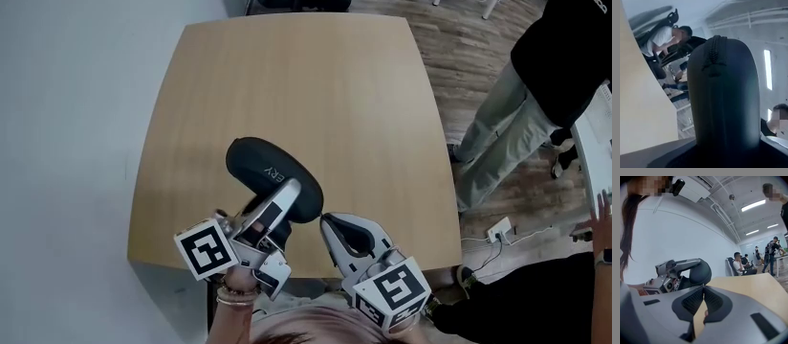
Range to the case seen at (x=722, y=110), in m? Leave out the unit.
0.08

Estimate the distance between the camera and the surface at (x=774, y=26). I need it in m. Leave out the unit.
2.39

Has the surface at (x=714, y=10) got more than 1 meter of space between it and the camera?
Yes

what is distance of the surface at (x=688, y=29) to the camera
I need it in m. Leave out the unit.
1.48

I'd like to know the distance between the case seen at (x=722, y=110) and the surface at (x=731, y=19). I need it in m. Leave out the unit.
3.56

